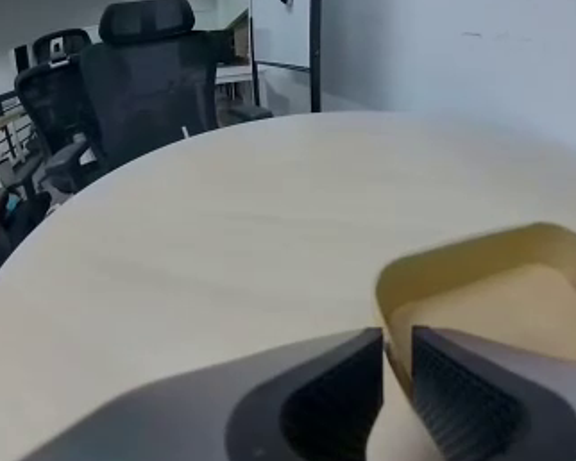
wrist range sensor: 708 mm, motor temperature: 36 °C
[request] I want to know how far the spot at (217, 322) is from the camera. Measure in centimeters.
[reply] Around 20.2 cm.
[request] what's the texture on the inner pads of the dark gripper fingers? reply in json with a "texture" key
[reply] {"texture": "ridged"}
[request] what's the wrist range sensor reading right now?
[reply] the wrist range sensor reads 708 mm.
[request] the depth at the container seen at (530, 297)? Measure in centimeters.
[reply] The depth is 12.0 cm.
[request] Do you think the spot at (199, 310) or the table seen at (179, 263) is closer to the camera?
[reply] I'd say the spot at (199, 310).
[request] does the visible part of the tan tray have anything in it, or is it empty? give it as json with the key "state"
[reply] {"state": "empty"}
[request] In terms of distance from the camera, does the spot at (328, 206) exceed the spot at (251, 134)?
[reply] No
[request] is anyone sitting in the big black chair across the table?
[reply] no, nobody is sitting in that chair.
